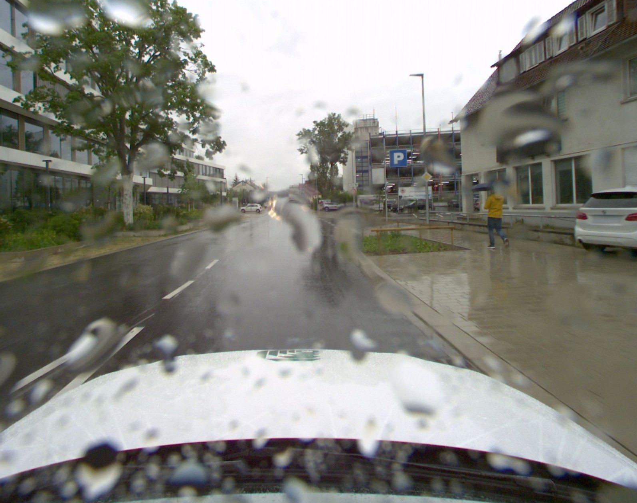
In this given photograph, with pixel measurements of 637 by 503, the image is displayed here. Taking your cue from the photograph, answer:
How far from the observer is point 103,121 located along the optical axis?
59.5 ft

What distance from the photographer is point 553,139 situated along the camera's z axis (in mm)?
17074

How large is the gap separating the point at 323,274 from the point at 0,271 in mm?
7702

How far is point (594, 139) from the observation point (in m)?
15.2

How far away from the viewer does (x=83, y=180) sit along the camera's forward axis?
137 feet

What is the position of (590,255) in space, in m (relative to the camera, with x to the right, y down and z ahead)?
(6.25, 0.03, 9.76)

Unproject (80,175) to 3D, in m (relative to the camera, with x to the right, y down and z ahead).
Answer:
(-26.35, -8.23, 39.46)

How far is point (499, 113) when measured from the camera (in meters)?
21.1

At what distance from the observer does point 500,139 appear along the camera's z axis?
21021mm

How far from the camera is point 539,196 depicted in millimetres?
20793

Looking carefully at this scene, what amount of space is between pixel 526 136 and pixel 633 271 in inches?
461

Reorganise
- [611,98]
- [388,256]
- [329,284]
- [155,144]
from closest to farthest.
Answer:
[329,284], [388,256], [611,98], [155,144]

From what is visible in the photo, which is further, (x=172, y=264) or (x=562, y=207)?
(x=562, y=207)

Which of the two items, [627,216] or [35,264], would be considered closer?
[627,216]

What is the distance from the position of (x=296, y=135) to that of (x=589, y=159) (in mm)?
62108

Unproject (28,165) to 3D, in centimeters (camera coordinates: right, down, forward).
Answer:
(-2495, -720, 3021)

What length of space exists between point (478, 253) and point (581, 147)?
354 inches

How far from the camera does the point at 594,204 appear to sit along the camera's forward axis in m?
9.36

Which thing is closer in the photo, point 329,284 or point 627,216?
point 329,284

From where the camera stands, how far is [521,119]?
19138mm

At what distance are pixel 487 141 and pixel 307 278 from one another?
18.7 metres

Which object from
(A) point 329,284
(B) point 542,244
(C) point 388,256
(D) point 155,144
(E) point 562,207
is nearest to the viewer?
(A) point 329,284

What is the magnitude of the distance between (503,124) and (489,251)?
1318cm
